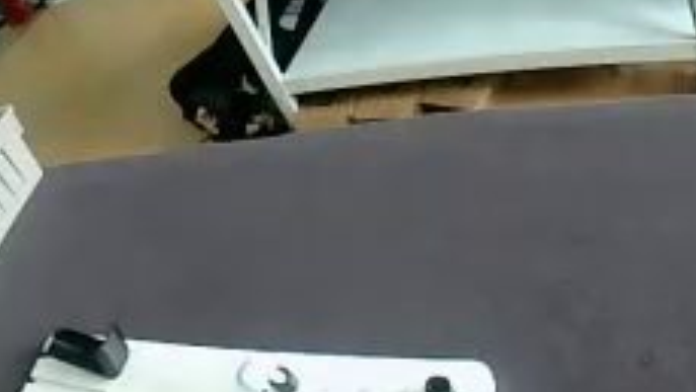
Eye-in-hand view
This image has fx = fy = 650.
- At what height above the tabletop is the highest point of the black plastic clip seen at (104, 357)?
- about 34 mm
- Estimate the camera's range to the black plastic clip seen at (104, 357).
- about 348 mm
